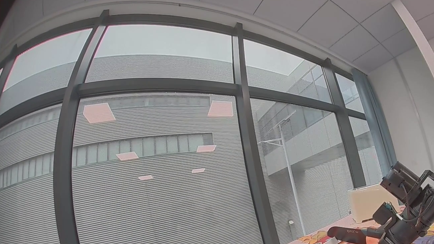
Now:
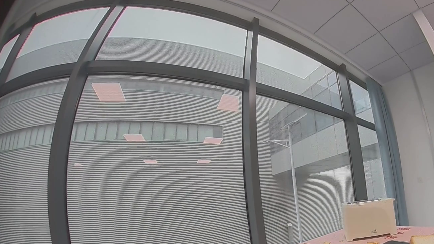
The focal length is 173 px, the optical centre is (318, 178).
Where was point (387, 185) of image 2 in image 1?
[384, 171]
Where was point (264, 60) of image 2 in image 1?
[250, 62]
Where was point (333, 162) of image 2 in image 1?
[327, 155]
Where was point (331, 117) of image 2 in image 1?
[320, 111]
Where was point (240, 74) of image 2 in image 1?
[231, 80]
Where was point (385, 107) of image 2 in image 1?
[373, 95]
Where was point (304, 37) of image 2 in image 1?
[287, 36]
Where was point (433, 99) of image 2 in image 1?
[418, 83]
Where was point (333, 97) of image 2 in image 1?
[320, 91]
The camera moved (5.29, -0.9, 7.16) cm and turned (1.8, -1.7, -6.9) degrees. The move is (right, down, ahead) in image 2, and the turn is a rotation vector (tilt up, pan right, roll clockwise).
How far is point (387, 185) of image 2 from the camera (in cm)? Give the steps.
Same point in image 1: (384, 171)
Lens distortion: small
With the camera's turn undone = (384, 171) rotated by (-1.8, 1.7, 6.9) degrees = (390, 185)
Disparity in x = 390 − 387 = 3 px, too small to triangulate
Depth by eye ≈ 257.9 cm
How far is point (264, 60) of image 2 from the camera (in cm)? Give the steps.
Same point in image 1: (250, 62)
Lens distortion: too large to triangulate
Depth by eye ≈ 163.2 cm
